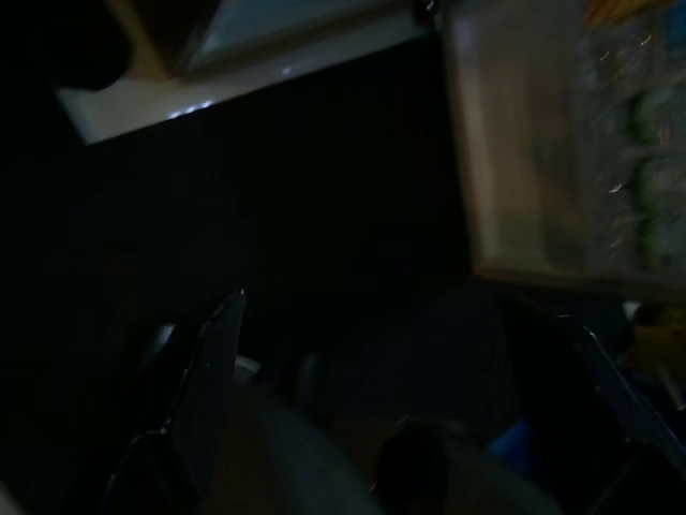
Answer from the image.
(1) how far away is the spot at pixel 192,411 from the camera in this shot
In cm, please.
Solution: Roughly 7.2 cm.
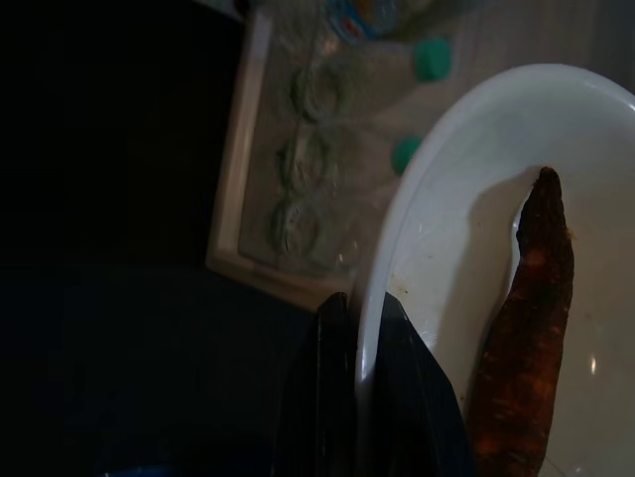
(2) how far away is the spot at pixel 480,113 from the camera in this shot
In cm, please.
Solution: Roughly 9.3 cm.
